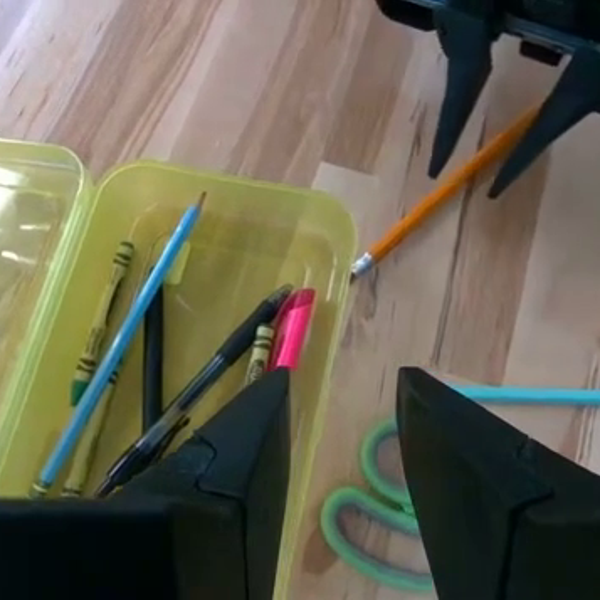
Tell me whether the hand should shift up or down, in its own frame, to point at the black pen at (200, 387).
In the end effector's frame, the vertical direction toward the black pen at (200, 387) is down.
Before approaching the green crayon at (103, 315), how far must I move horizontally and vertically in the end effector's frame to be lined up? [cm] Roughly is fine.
Move 12 centimetres to the left and 5 centimetres down.
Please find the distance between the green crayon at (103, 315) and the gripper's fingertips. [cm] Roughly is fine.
About 22 centimetres from the green crayon at (103, 315).
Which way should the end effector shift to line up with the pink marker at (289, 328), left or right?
Left, judging by the image.
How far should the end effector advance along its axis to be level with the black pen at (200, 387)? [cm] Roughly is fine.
Estimated 15 centimetres.
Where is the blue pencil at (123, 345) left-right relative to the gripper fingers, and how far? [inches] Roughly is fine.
From here, 4 inches to the left.
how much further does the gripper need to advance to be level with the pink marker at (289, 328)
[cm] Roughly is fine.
Estimated 16 centimetres.
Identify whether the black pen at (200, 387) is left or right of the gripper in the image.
Looks like left.
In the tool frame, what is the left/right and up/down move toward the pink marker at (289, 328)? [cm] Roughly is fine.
The alignment correction needed for the pink marker at (289, 328) in gripper coordinates is 2 centimetres to the left and 5 centimetres down.
